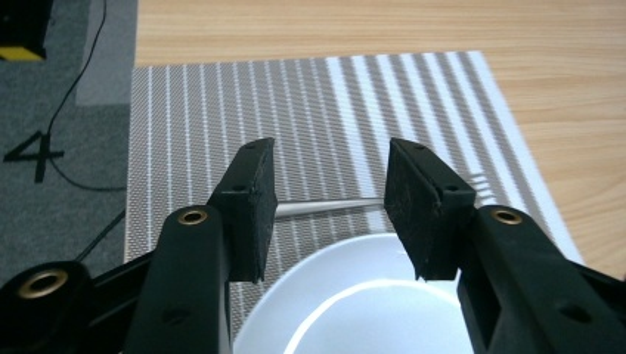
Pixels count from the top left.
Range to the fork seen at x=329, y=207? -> 8.3 inches.
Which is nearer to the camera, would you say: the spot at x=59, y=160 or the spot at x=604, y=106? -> The spot at x=604, y=106.
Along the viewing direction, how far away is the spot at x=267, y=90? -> 9.7 inches.
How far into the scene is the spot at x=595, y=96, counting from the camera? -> 11.5 inches.
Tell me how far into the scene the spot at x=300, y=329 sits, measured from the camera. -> 7.0 inches.
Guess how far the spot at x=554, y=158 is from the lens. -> 10.1 inches.
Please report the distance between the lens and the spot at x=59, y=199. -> 32.9 inches.
